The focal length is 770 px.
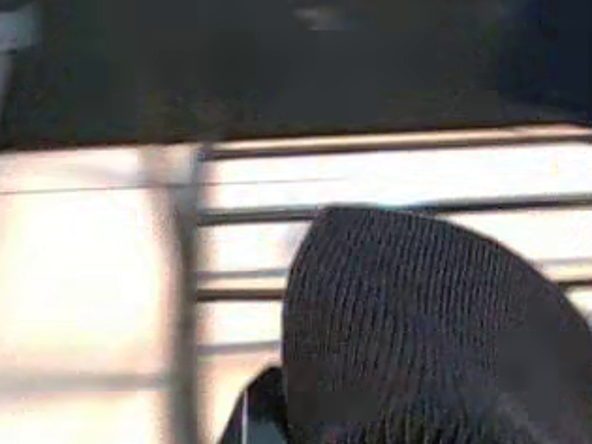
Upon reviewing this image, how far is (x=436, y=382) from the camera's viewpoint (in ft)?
0.261

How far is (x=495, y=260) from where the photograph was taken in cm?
11.0

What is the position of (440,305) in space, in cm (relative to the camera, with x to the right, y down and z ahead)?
(1.8, 1.1, 9.7)

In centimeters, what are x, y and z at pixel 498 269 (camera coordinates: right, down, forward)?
(2.8, 0.7, 10.7)

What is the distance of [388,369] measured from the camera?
8.3 cm

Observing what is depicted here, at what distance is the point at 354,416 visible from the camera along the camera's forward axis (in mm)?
77

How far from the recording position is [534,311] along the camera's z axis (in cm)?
10.4

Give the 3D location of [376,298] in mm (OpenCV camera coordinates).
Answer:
(10, 10, 99)

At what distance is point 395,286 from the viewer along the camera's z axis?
100mm

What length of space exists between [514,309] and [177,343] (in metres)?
0.884

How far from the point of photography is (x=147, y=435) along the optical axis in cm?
88.6

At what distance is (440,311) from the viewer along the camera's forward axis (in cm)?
9.5

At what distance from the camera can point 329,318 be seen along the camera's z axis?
3.91 inches
